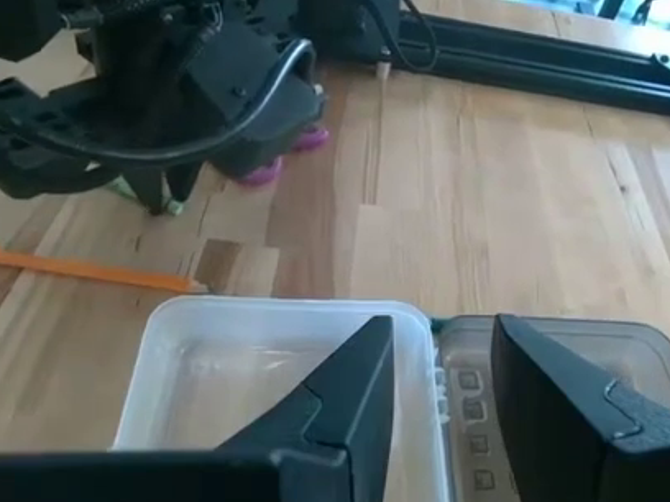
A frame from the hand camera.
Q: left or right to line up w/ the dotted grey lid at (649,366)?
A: That's right.
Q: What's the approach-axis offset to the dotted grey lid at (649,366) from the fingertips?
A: Approximately 15.3cm.
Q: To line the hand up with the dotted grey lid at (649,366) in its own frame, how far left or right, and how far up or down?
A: Go 13.0cm right and 11.0cm down.
